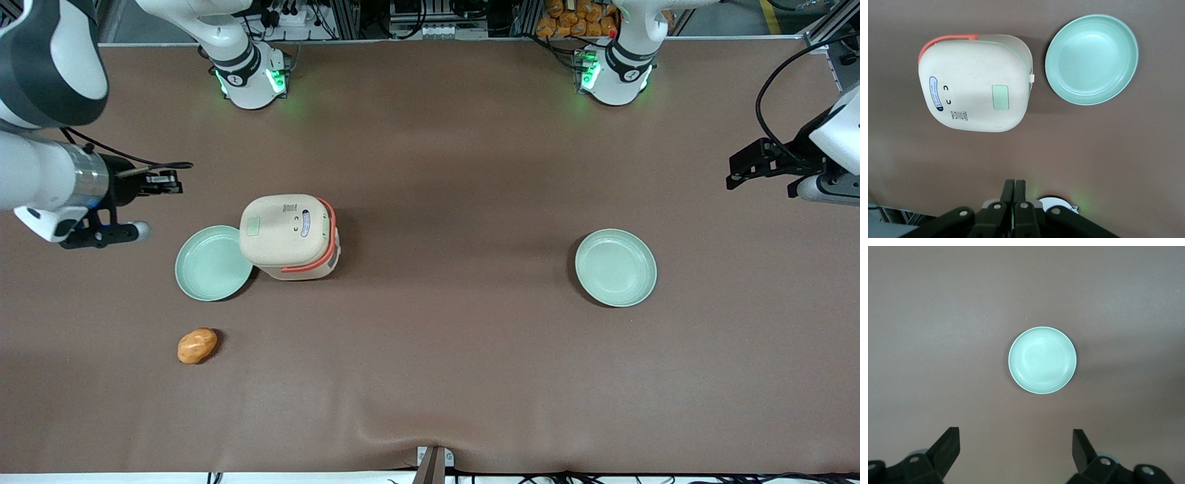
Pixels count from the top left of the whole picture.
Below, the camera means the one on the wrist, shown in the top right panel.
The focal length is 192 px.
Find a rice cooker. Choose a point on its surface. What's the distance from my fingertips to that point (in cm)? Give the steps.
Where the fingertips would meet: pixel (1016, 184), depth ≈ 15.5 cm
Rice cooker: pixel (973, 81), depth ≈ 30.6 cm
Forward = object depth − fingertip depth = 30.6 − 15.5 = 15.1 cm
Right of the fingertips ≈ -7.8 cm
Down from the fingertips ≈ -11.3 cm
Straight-line distance = √(forward² + right² + down²) = √(15.1² + (-7.8)² + (-11.3)²) = 20.4 cm
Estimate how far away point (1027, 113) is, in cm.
53.4
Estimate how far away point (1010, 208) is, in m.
0.12
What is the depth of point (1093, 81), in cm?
45.9
